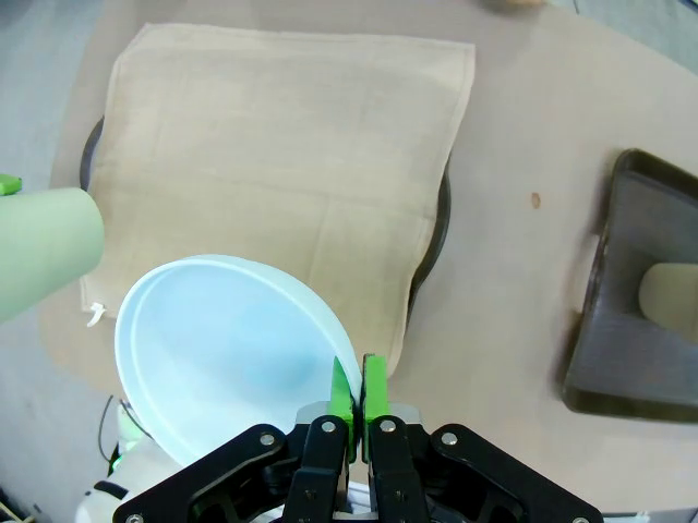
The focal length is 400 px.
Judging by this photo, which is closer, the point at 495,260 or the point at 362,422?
the point at 362,422

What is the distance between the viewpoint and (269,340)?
0.540 feet

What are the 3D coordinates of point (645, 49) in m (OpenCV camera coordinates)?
(0.357, -0.268, 0.327)

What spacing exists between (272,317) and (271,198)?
0.830ft

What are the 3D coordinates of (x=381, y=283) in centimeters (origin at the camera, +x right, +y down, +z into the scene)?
(3.0, 1.3, 38.0)

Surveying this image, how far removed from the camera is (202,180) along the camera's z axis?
0.40 m

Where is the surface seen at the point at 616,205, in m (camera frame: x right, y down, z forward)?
(0.284, -0.069, 0.352)

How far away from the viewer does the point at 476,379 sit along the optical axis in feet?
1.29

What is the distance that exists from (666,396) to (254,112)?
591 mm

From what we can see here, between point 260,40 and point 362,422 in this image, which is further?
point 260,40

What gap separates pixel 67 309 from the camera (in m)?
0.45

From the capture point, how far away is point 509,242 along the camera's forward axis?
375 mm

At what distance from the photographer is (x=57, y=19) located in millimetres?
1261

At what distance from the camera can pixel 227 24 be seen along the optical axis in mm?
383

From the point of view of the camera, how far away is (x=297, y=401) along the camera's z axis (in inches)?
6.77

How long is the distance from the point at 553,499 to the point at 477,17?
43.9 cm

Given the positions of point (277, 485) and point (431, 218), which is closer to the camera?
point (277, 485)

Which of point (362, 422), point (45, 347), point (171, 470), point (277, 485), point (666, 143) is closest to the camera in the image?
point (277, 485)

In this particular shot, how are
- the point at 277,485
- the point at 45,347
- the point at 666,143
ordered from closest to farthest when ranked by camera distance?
the point at 277,485 < the point at 666,143 < the point at 45,347

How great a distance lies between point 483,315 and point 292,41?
1.152ft

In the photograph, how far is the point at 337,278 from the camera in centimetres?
38.9

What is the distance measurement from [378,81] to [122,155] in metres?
0.31

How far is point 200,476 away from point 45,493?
9.105 ft
